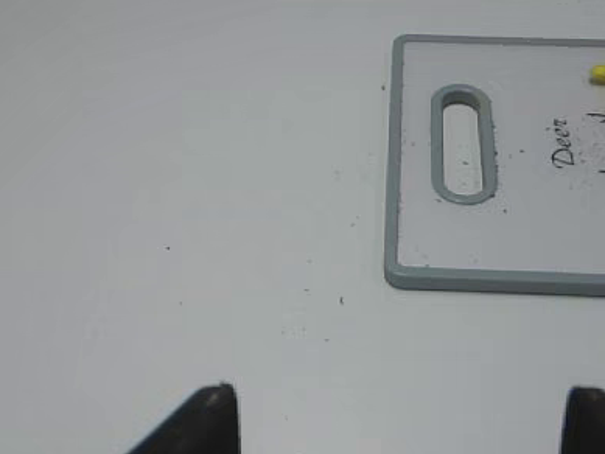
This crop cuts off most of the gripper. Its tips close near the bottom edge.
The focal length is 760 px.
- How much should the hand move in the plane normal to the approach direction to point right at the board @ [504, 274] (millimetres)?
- right by 63 mm and down by 94 mm
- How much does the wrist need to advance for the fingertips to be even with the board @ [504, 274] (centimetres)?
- 29.1 cm
